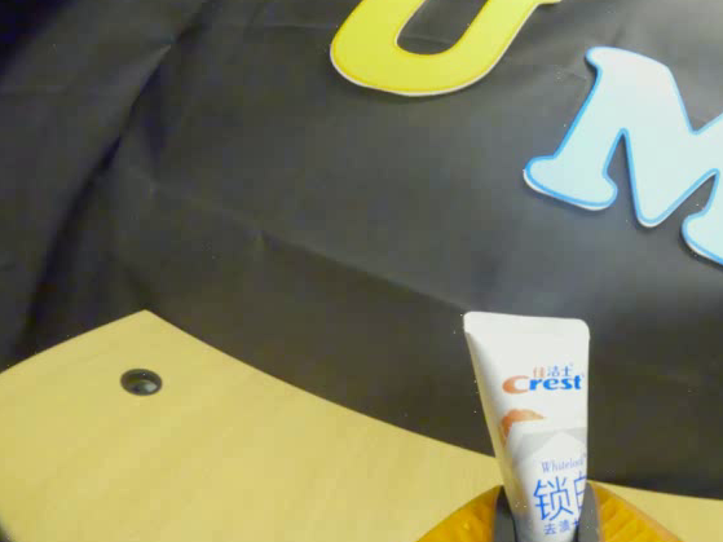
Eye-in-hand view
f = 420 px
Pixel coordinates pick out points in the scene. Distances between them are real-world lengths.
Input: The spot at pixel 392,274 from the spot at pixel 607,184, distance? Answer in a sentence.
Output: The vector from the spot at pixel 392,274 to the spot at pixel 607,184 has a length of 0.337 metres.
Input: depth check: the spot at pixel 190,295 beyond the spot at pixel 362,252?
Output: yes
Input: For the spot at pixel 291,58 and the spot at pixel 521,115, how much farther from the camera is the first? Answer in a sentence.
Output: Relative to the spot at pixel 521,115, the spot at pixel 291,58 is further back by 0.134 metres.
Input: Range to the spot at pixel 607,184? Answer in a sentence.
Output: The spot at pixel 607,184 lies at roughly 0.491 metres from the camera.
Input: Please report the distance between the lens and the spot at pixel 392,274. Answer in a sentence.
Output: The scene depth at the spot at pixel 392,274 is 0.586 metres.
